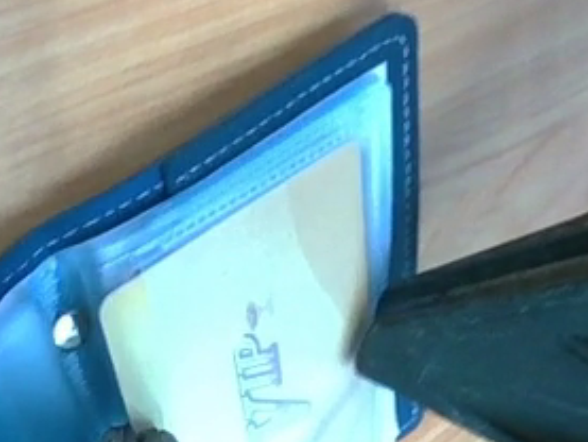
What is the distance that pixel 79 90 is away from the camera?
0.13 meters

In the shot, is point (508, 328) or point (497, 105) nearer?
point (508, 328)

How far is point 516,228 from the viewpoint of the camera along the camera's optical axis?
237mm

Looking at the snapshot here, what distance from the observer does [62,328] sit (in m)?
0.13

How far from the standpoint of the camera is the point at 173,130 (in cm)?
14.5

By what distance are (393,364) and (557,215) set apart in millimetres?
96

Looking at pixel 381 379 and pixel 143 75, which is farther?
pixel 381 379

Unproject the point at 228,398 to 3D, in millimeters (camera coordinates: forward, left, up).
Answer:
(158, 12, -31)

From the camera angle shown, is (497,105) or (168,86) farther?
(497,105)

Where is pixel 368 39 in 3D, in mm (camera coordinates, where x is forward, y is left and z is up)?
(168, -12, 31)

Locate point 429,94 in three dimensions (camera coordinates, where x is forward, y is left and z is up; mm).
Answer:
(194, -26, 24)

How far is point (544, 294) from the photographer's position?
0.520 ft

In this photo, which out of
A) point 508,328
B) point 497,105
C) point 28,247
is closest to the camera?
point 28,247

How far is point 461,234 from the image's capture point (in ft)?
0.72

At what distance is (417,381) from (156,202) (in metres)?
0.06

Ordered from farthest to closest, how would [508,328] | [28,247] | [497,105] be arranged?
[497,105] → [508,328] → [28,247]

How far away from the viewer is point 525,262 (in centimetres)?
17.8

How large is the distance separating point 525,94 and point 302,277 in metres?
0.08

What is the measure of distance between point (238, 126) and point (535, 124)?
0.332 ft

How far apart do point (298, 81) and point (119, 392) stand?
59 mm

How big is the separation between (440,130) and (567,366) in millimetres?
60

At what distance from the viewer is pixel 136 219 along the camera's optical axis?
13.8cm

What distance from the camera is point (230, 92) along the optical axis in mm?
152
